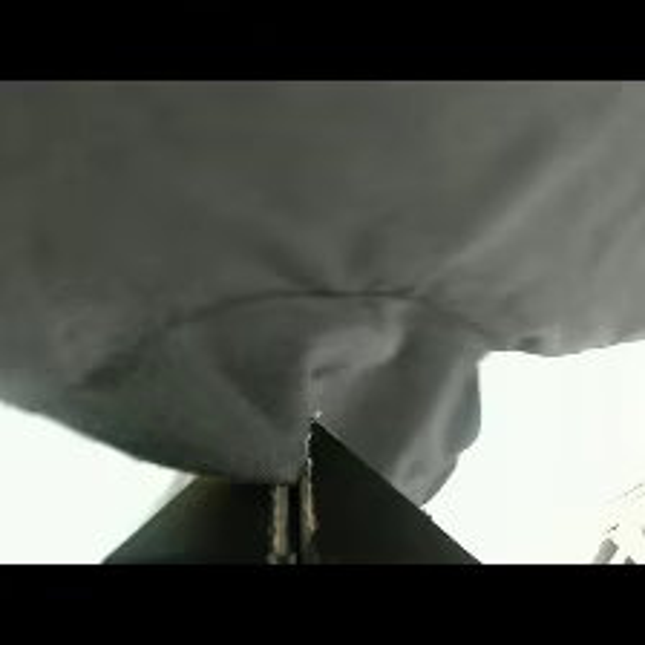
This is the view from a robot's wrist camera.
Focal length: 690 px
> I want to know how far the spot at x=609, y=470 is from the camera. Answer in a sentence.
The spot at x=609, y=470 sits 46.1 centimeters from the camera.
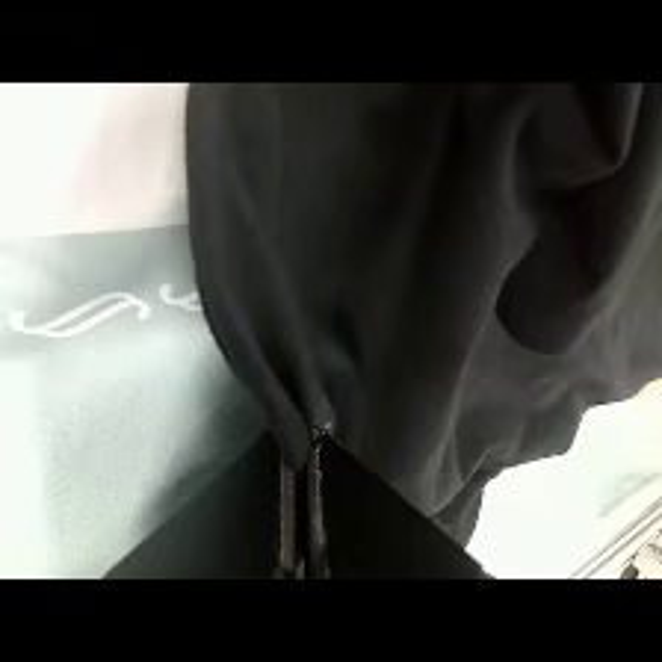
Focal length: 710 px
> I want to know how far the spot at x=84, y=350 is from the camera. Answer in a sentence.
The spot at x=84, y=350 sits 16.1 centimeters from the camera.
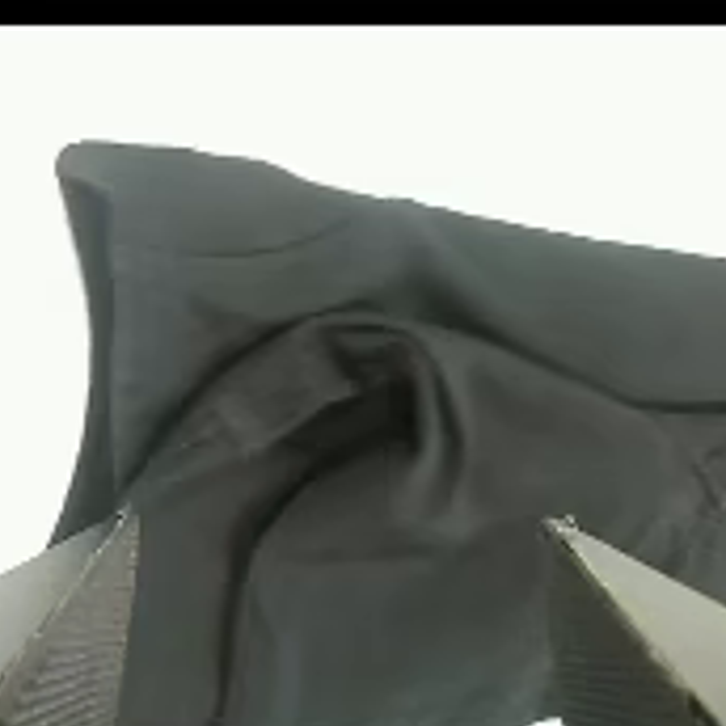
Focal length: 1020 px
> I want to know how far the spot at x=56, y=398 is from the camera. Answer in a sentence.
The spot at x=56, y=398 sits 24.4 centimeters from the camera.
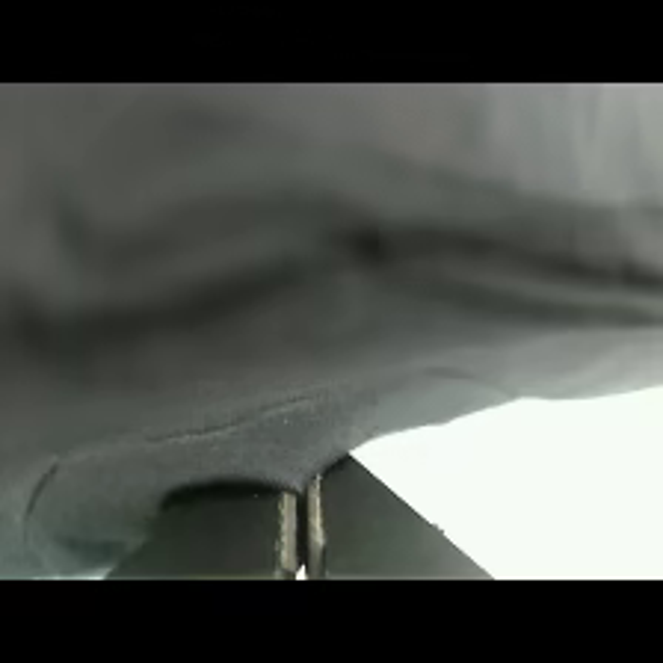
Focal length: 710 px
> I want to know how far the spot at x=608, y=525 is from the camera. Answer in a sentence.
The spot at x=608, y=525 sits 49.6 centimeters from the camera.
